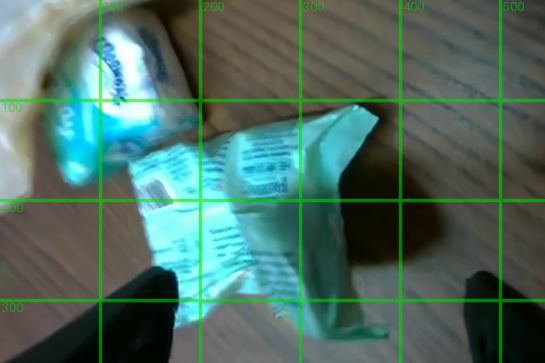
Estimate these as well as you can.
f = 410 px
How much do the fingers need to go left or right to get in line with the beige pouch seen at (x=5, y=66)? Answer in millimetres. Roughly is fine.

left: 120 mm

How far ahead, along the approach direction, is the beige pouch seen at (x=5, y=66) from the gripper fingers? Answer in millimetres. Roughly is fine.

75 mm

